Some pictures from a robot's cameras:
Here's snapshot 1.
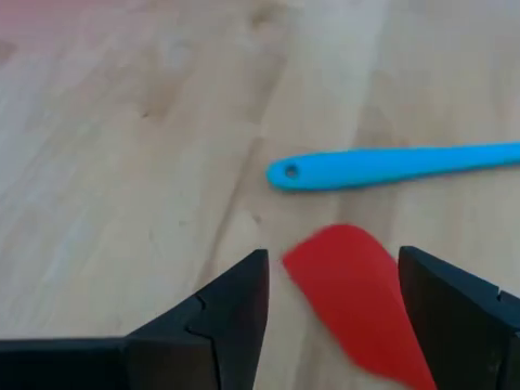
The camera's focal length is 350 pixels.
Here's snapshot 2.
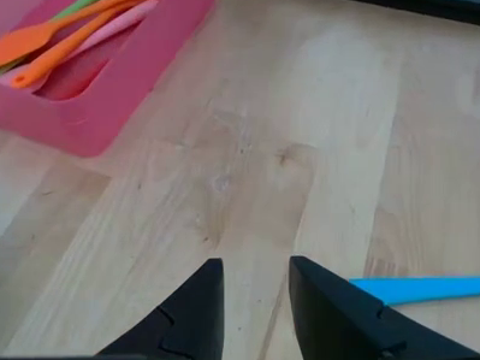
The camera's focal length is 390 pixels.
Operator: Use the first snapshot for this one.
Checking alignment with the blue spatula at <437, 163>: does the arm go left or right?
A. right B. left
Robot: A
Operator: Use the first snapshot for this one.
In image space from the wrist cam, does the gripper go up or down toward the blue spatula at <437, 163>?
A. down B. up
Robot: B
